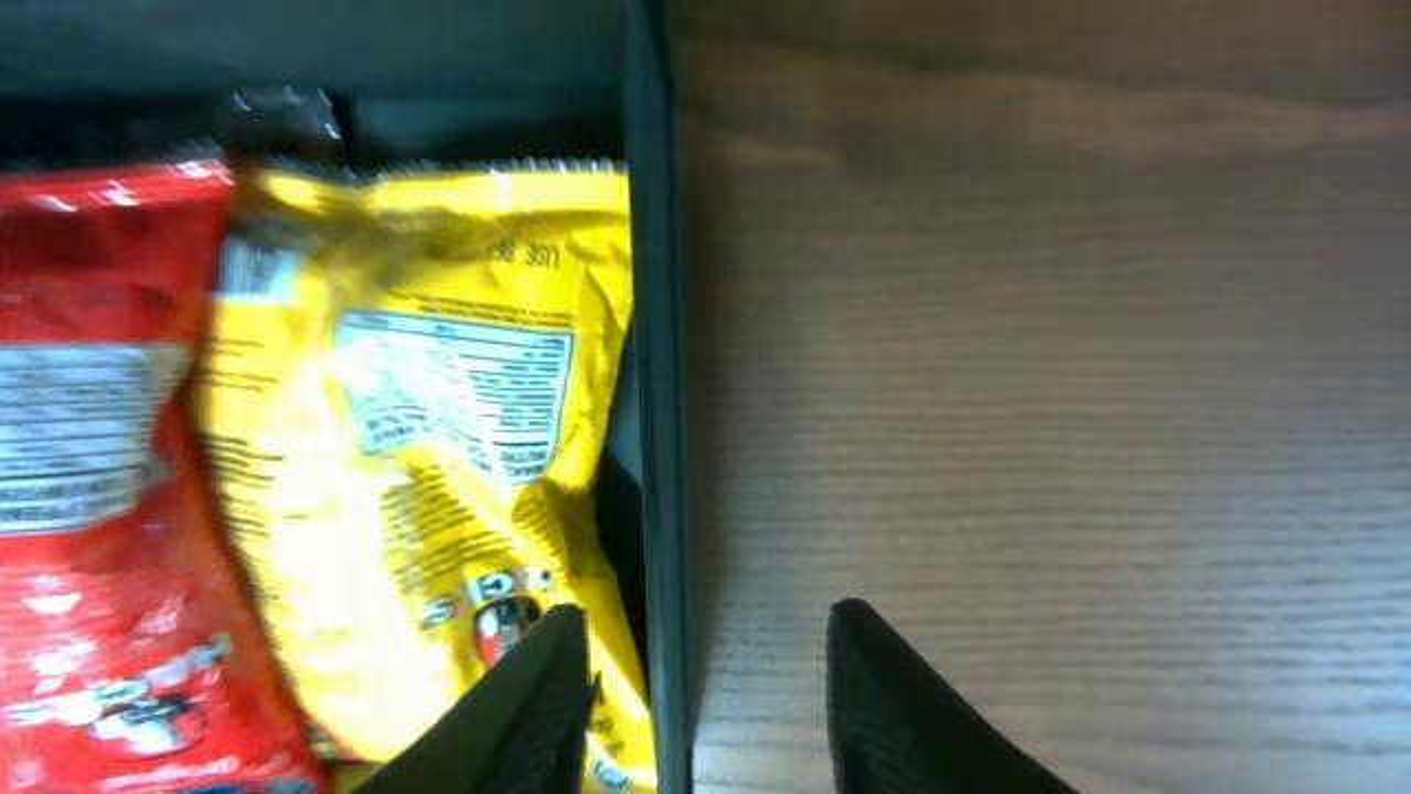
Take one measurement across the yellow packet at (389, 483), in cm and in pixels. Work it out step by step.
Physical span ≈ 7.3 cm
Edge pixels: (220, 491), (592, 474)
Span in pixels = √((592 - 220)² + (491 - 474)²) = 372 px
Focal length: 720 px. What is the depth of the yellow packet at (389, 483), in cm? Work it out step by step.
Distance from the camera = focal length · physical span / span in pixels = 720 · 7.3 / 372 = 14.1 cm
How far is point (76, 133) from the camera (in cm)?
15.5
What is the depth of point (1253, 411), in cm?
18.1
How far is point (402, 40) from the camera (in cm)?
15.3
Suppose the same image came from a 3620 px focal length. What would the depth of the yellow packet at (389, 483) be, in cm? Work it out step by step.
Distance from the camera = focal length · physical span / span in pixels = 3620 · 7.3 / 372 = 71.0 cm
